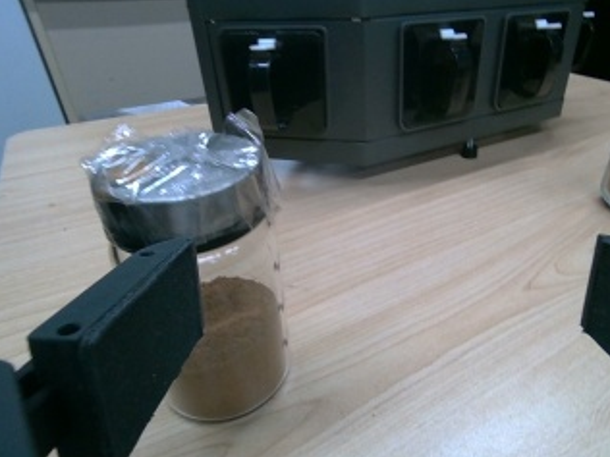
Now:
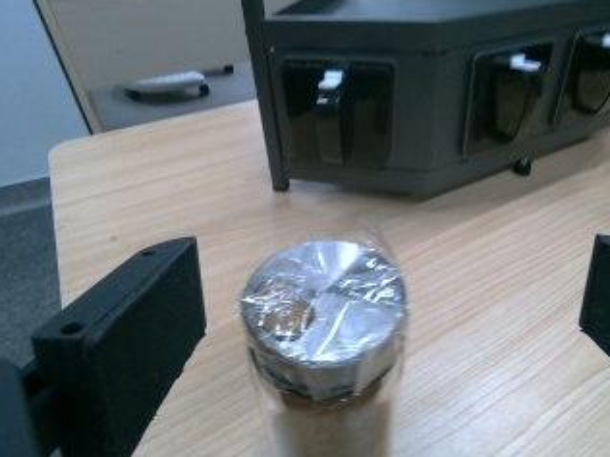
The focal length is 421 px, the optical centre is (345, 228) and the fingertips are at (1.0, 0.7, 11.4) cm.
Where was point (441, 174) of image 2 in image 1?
[380, 145]
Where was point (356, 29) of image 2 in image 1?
out of view
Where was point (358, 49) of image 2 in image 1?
[290, 18]
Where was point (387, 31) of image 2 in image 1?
out of view
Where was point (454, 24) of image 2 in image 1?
out of view
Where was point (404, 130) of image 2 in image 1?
[339, 99]
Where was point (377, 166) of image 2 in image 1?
[315, 137]
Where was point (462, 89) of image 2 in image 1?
[393, 59]
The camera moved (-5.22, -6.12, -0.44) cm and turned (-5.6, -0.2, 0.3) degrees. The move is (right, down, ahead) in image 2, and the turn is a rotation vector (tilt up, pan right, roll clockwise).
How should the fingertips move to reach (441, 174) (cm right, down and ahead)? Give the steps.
Same point in image 1: (380, 145)
Lens distortion: small
Without the rotation = (380, 145) rotated by (5.6, 0.2, -0.3) degrees = (382, 101)
Disparity in y = 101 - 174 = -73 px
Pixels from centre = 101 - 228 = -127 px
Depth = (focal length * move down - pixels from centre * move ahead) / disparity = (421 * (-6.12) - (-127) * (-0.44)) / (-73) = (-2576.52 - 55.88) / (-73) = -2632.4 / (-73) = 36.1 cm
Right of the camera = (x - centre x) * depth / focal length = (441 - 345) * 36.1 / 421 = 8.2 cm
Down from the camera = (y - centre y) * depth / focal length = (174 - 228) * 36.1 / 421 = -4.6 cm
Offset = (right, down, depth) - fingertips = (8.2, -4.6, 36.1) - (1.0, 0.7, 11.4) = (7.2, -5.3, 24.7) cm
Between the fingers? no
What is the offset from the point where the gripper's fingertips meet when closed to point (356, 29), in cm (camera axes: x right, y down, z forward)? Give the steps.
Same point in image 1: out of view, so can't triangulate
Depth: about 31.5 cm
Right of the camera = (x - centre x) * depth / focal length = (356 - 345) * 31.5 / 421 = 0.8 cm
Down from the camera = (y - centre y) * depth / focal length = (29 - 228) * 31.5 / 421 = -14.9 cm
Offset = (right, down, depth) - fingertips = (0.8, -14.9, 31.5) - (1.0, 0.7, 11.4) = (-0.2, -15.6, 20.1) cm
Between the fingers? no
